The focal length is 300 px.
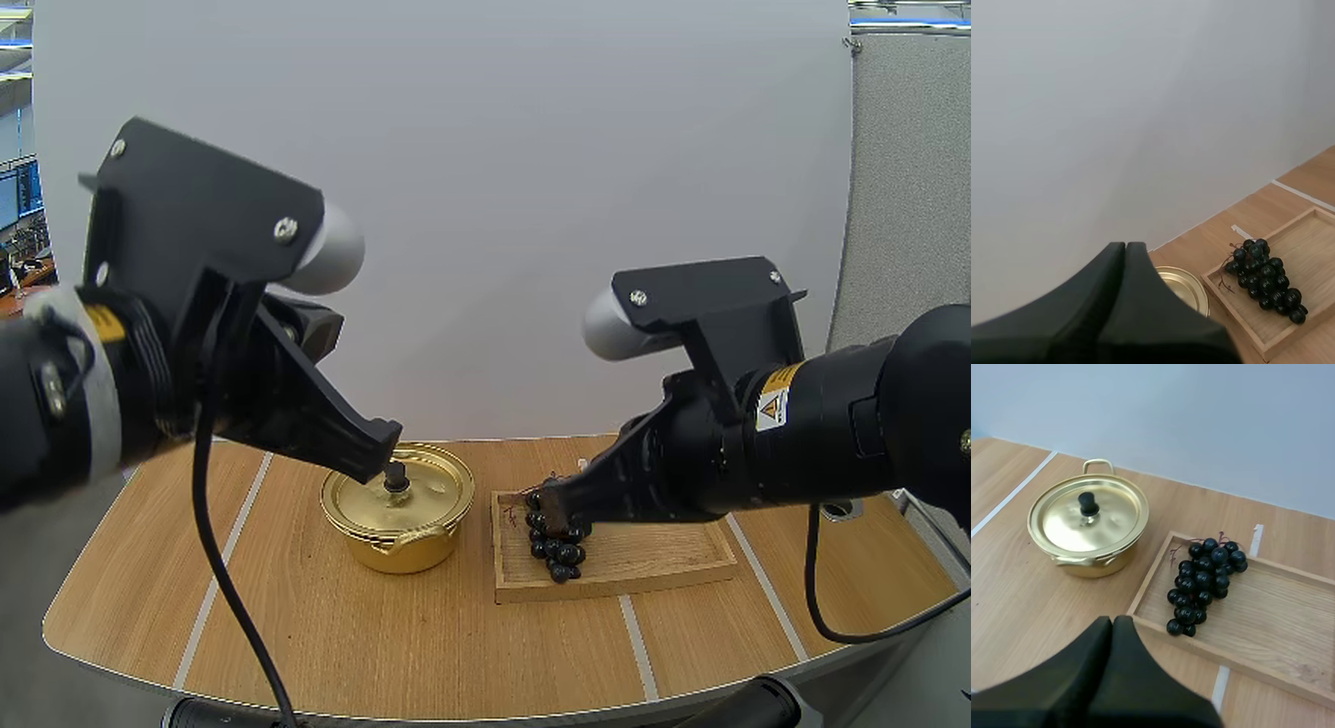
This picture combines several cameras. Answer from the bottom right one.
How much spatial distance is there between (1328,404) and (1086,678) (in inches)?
17.93

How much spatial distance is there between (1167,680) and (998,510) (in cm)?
55.2

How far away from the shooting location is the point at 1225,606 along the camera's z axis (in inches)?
15.47

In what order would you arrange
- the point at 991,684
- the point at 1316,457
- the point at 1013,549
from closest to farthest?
the point at 991,684
the point at 1316,457
the point at 1013,549

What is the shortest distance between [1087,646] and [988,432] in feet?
2.502

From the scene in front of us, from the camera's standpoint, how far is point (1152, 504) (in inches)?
21.03

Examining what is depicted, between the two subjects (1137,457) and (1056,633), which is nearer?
(1056,633)

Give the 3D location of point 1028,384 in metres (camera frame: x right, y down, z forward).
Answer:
(-0.231, -0.301, 0.539)

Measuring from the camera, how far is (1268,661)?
34.7cm

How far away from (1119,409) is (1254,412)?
0.735 feet

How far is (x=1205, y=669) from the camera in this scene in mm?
349

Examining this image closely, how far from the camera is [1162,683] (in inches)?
2.52

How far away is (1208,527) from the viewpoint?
0.496 metres

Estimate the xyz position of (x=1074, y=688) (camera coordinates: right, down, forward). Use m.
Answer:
(-0.016, 0.030, 0.061)

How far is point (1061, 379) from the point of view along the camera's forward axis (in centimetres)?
50.6

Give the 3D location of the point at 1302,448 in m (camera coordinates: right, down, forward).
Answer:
(0.223, -0.146, 0.440)

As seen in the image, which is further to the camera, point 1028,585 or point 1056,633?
point 1028,585

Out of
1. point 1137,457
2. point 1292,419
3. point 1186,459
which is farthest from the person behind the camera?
point 1137,457

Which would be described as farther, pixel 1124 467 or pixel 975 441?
pixel 975 441

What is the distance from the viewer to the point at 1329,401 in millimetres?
383

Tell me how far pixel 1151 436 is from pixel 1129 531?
0.722 ft

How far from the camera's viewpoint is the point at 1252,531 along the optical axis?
489mm

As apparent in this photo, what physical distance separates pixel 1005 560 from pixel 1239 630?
36.3 centimetres
